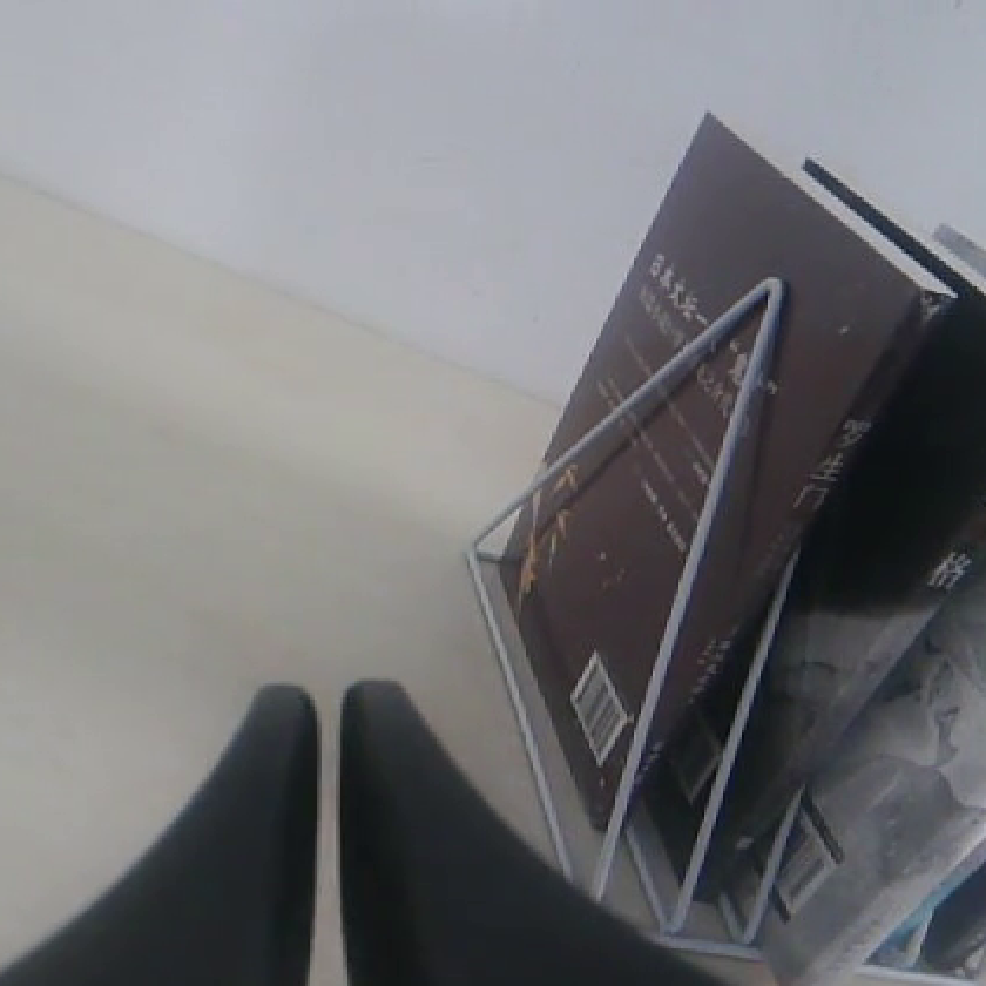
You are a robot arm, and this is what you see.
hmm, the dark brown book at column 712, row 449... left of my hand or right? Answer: right
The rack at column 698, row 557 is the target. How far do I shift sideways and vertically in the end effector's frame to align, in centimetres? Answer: right: 11.5 / down: 7.2
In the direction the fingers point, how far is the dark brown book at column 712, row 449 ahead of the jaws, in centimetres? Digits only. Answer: 26.0
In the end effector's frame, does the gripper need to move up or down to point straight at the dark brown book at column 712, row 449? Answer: down
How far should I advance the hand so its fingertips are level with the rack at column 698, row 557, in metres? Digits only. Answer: 0.240
